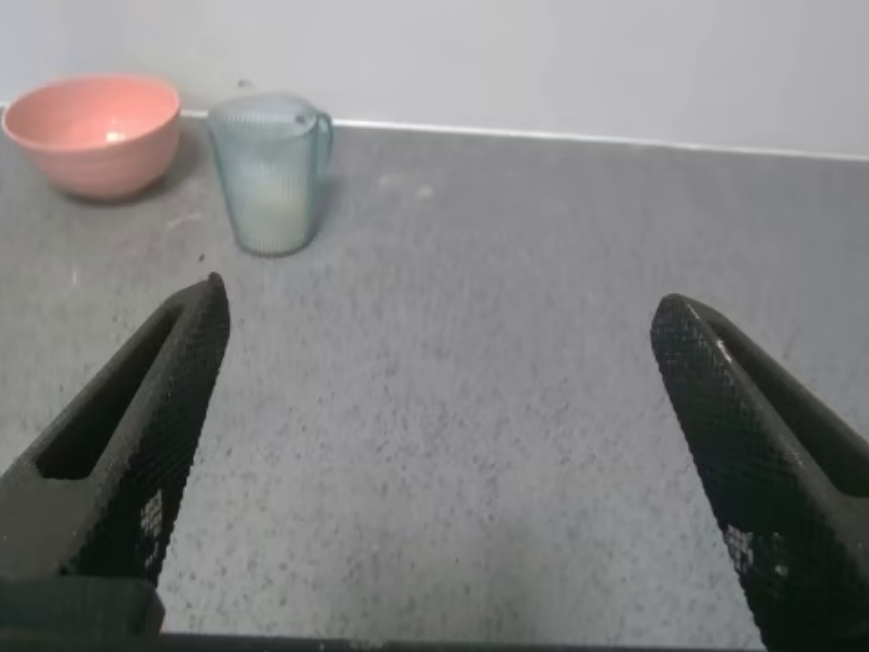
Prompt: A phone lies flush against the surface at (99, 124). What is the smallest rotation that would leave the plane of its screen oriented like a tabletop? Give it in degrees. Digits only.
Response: 54

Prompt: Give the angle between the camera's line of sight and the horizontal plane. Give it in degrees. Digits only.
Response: 44

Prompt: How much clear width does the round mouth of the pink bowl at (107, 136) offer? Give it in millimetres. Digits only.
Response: 136

